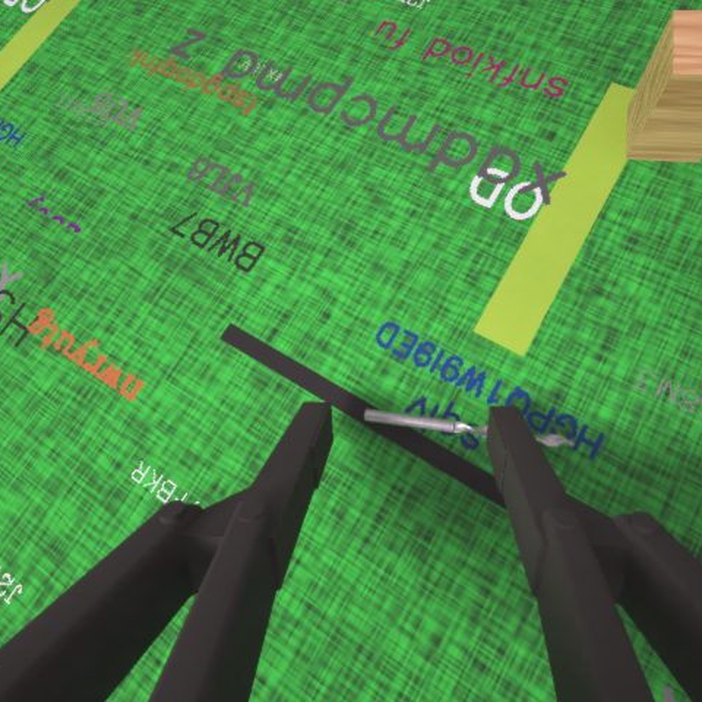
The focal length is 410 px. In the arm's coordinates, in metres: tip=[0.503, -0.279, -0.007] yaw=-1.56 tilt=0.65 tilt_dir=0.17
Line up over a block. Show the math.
Block: at (696, 84)
Where the gripper would land, going straight down: (412, 425)
Gap right in the picture ≈ 0.086 m
Gap up in the picture ≈ 0.099 m
Picture right, in the arm's axes = (cos(yaw), sin(yaw)) = (cos(-1.56), sin(-1.56)) = (0.011, -1.000)
Picture up, in the arm's axes = (-sin(yaw), cos(yaw)) = (1.000, 0.011)
Move = gap right × picture right + gap up × picture up = 0.086 × (0.011, -1.000) + 0.099 × (1.000, 0.011) = (0.100, -0.085) m
Target = tip + move = (0.503, -0.279) + (0.100, -0.085) = (0.603, -0.364) m
Distance to move = √(0.100² + (-0.085)²) = 0.131 m
Already lined up (within 0.02 m)? 0.131 ≥ 0.02, so no
